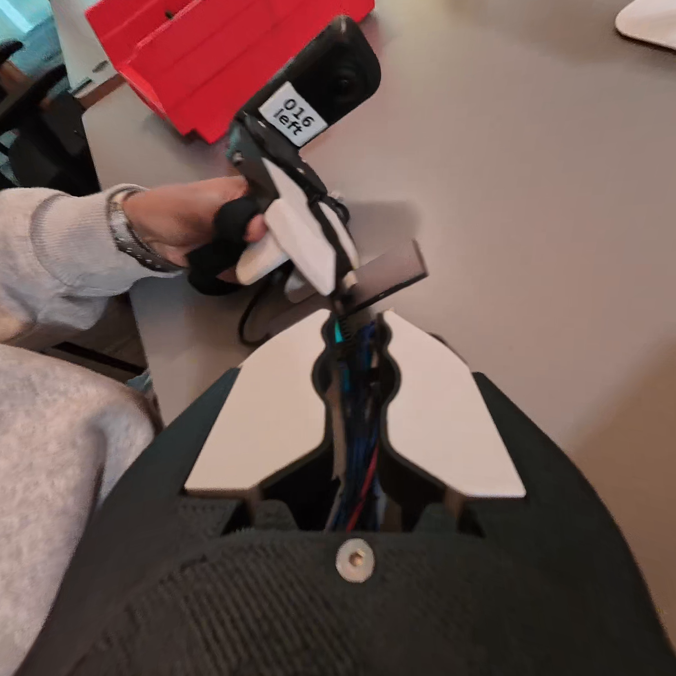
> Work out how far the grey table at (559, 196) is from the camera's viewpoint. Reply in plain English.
In camera coordinates, the grey table at (559, 196) has a depth of 21.8 cm.
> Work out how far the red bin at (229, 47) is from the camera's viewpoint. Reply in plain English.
In camera coordinates, the red bin at (229, 47) has a depth of 33.2 cm.
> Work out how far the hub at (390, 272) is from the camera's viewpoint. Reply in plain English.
In camera coordinates, the hub at (390, 272) has a depth of 16.4 cm.
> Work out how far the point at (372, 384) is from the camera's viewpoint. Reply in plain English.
In camera coordinates, the point at (372, 384) has a depth of 20.2 cm.
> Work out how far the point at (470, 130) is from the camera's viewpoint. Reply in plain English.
In camera coordinates, the point at (470, 130) has a depth of 26.9 cm.
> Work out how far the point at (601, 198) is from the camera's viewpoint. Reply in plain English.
In camera coordinates, the point at (601, 198) has a depth of 20.6 cm.
